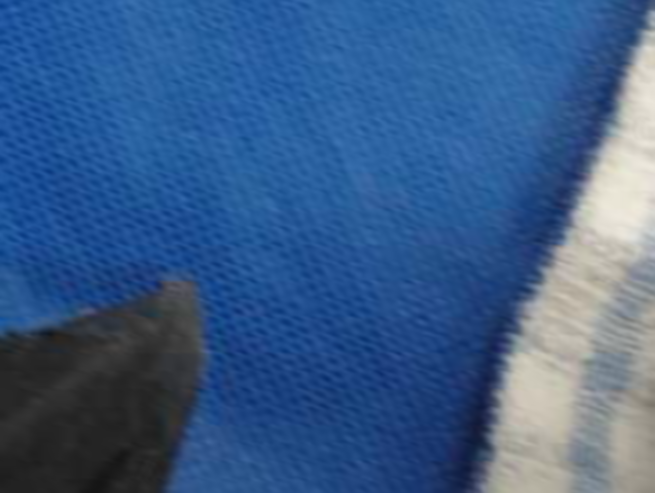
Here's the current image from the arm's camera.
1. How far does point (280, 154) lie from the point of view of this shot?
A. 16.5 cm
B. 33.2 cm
A. 16.5 cm
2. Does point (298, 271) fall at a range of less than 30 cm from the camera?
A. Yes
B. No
A. Yes
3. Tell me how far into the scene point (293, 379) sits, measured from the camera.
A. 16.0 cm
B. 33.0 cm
A. 16.0 cm
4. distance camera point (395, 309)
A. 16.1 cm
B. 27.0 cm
A. 16.1 cm
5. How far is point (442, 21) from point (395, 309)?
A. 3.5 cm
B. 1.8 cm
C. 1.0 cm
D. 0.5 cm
A. 3.5 cm
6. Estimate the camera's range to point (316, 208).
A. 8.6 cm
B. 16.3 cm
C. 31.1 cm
B. 16.3 cm
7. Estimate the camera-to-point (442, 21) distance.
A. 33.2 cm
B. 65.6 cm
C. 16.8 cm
C. 16.8 cm
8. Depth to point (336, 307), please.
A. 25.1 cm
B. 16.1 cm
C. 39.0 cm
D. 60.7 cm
B. 16.1 cm
